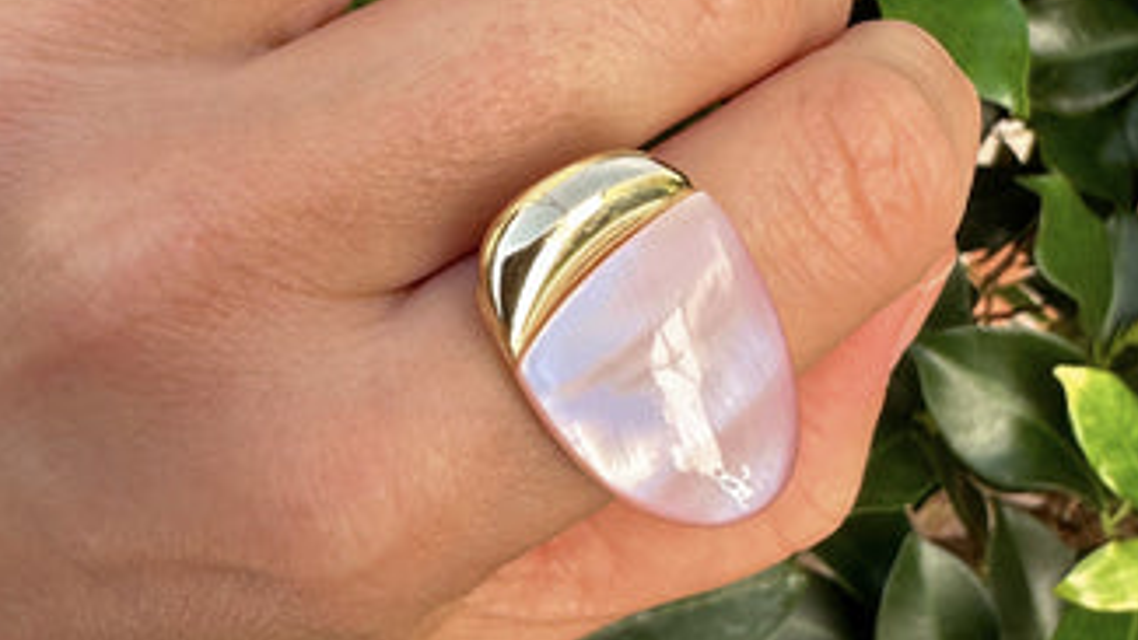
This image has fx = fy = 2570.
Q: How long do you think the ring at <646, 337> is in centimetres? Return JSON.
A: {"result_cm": 3.3}
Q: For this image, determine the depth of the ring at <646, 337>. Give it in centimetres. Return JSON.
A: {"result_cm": 21.4}
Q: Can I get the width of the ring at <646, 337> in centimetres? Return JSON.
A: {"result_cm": 2.2}
